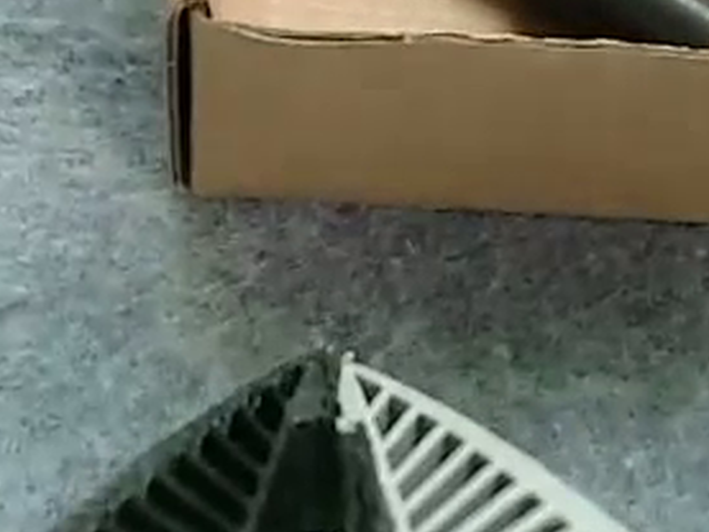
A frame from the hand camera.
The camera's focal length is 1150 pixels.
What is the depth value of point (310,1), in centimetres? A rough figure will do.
Roughly 20 cm from the viewpoint.
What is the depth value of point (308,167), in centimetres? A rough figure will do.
Roughly 18 cm from the viewpoint.
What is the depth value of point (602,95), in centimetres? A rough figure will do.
Roughly 16 cm from the viewpoint.
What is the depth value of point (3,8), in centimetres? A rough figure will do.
Roughly 20 cm from the viewpoint.
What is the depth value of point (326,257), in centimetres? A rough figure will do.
Roughly 18 cm from the viewpoint.
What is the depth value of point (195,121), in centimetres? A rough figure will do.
Roughly 16 cm from the viewpoint.
